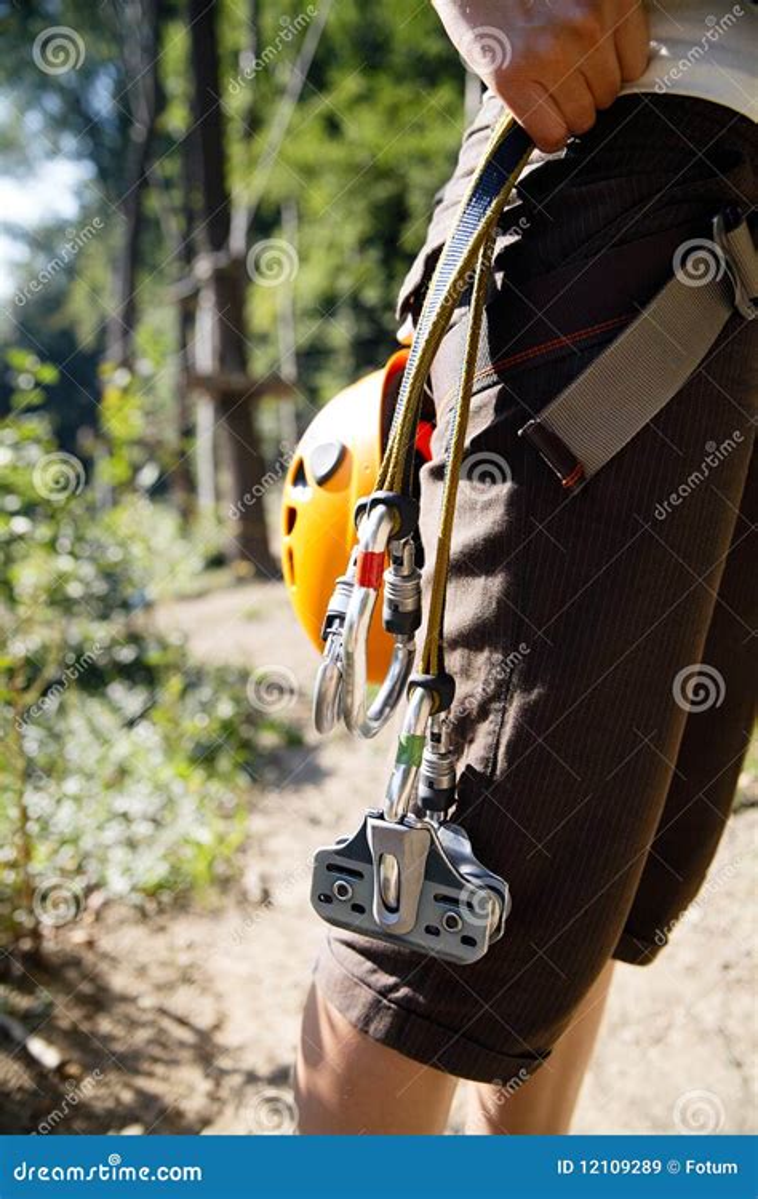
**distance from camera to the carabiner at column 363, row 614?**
0.833m

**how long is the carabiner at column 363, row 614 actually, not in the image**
0.111m

